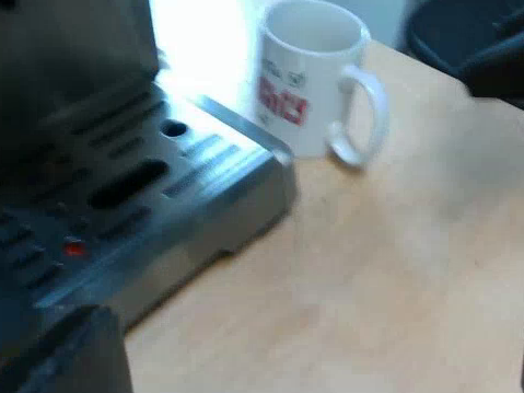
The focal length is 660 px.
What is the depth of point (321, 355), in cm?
39.0
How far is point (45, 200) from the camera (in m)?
0.370
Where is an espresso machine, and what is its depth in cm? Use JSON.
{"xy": [92, 173], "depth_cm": 39.3}
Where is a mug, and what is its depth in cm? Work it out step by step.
Location: (313, 39)
Edge pixels: (320, 156), (328, 2)
Size in the image = sqrt((328 - 320)^2 + (156 - 2)^2) = 154 px
Physical size ≈ 11.9 cm
Depth = focal length * physical size / size in the image = 660 * 11.9 / 154 = 51.0 cm
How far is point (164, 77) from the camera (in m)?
0.477
